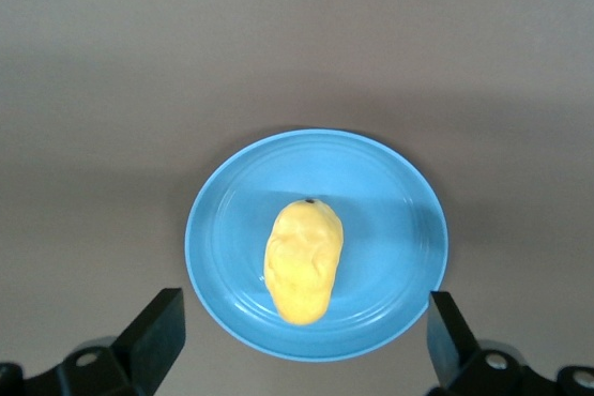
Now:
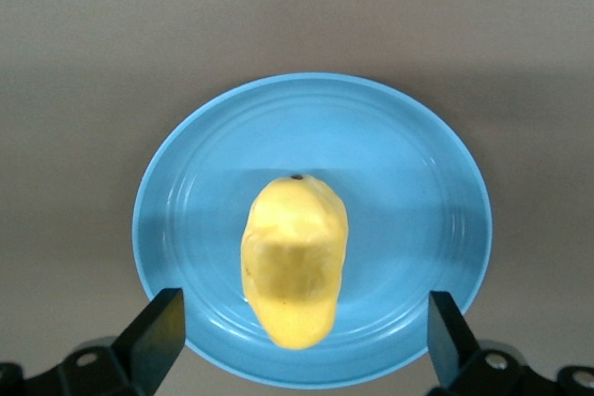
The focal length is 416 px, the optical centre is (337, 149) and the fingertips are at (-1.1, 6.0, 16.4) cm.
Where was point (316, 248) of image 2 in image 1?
[320, 253]
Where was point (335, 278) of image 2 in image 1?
[331, 275]
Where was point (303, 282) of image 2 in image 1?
[309, 276]
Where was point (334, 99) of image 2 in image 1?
[340, 146]
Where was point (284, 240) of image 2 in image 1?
[298, 245]
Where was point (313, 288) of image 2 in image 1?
[315, 281]
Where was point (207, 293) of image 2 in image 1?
[231, 282]
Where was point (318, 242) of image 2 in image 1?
[322, 249]
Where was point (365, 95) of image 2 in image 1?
[363, 146]
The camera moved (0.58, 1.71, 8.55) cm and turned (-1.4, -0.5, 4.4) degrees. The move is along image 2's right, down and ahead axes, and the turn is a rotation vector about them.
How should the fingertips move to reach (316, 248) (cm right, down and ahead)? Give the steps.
In image 1: (320, 253)
Lens distortion: small
With the camera's turn undone = (320, 253) rotated by (1.4, 0.5, -4.4) degrees = (331, 243)
Parallax in x = 331 - 316 = 15 px
Pixels from centre = 331 - 337 = -6 px
Depth = (focal length · move right - pixels from centre · move ahead) / parallax = (416 · 0.58 - (-6) · 8.55) / 15 = (241.28 - (-51.3)) / 15 = 292.58 / 15 = 19.5 cm
Right of the camera = (x - centre x) · depth / focal length = (316 - 337) · 19.5 / 416 = -1.0 cm
Down from the camera = (y - centre y) · depth / focal length = (248 - 149) · 19.5 / 416 = 4.6 cm
From the fingertips = (right, down, depth) - fingertips = (-1.0, 4.6, 19.5) - (-1.1, 6.0, 16.4) = (0.1, -1.4, 3.1) cm
Is that point where the fingertips would close? no
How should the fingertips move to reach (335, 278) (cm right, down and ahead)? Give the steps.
In image 1: (331, 275)
Lens distortion: small
With the camera's turn undone = (331, 275) rotated by (1.4, 0.5, -4.4) degrees = (344, 264)
Parallax in y = 264 - 278 = -14 px
Pixels from centre = 264 - 149 = 115 px
Depth = (focal length · move down - pixels from centre · move ahead) / parallax = (416 · 1.71 - 115 · 8.55) / (-14) = (711.36 - 983.25) / (-14) = -271.89 / (-14) = 19.4 cm
Right of the camera = (x - centre x) · depth / focal length = (335 - 337) · 19.4 / 416 = -0.1 cm
Down from the camera = (y - centre y) · depth / focal length = (278 - 149) · 19.4 / 416 = 6.0 cm
From the fingertips = (right, down, depth) - fingertips = (-0.1, 6.0, 19.4) - (-1.1, 6.0, 16.4) = (1.0, 0.0, 3.0) cm
Is that point where the fingertips would close? no
